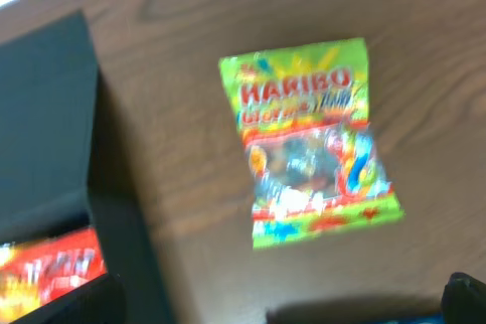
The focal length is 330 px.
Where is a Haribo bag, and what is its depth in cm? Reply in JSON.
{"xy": [296, 87], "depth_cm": 31.3}
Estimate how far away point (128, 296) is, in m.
0.267
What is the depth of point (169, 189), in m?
0.342
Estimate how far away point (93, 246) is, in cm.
27.7
